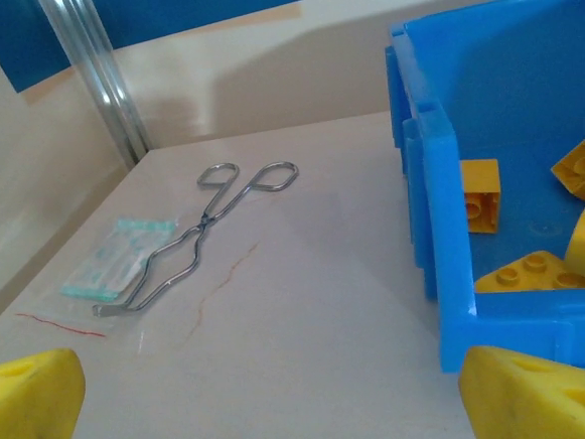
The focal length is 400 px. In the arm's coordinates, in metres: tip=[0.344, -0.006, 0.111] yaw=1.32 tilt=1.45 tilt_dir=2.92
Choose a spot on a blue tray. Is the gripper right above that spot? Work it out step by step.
Blue tray: at (487, 78)
Going straight down, the gripper lands: below the picture
Offset right in the picture ≈ 0.159 m
Offset up in the picture ≈ 0.240 m
Picture right, in the arm's axes = (cos(yaw), sin(yaw)) = (cos(1.32), sin(1.32)) = (0.248, 0.969)
Picture up, in the arm's axes = (-sin(yaw), cos(yaw)) = (-0.969, 0.248)
Move = offset right × picture right + offset up × picture up = 0.159 × (0.248, 0.969) + 0.240 × (-0.969, 0.248) = (-0.193, 0.214) m
Target = tip + move = (0.344, -0.006) + (-0.193, 0.214) = (0.151, 0.208) m
Length of the move = √((-0.193)² + 0.214²) = 0.288 m
Lined up (within 0.02 m)? 0.288 ≥ 0.02, so no
